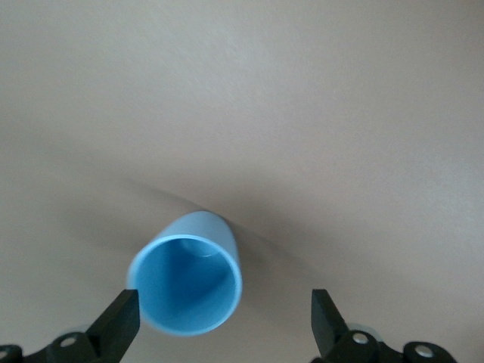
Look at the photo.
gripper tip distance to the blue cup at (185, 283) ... 103 mm
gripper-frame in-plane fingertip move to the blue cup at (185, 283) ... 41 mm left; 33 mm down
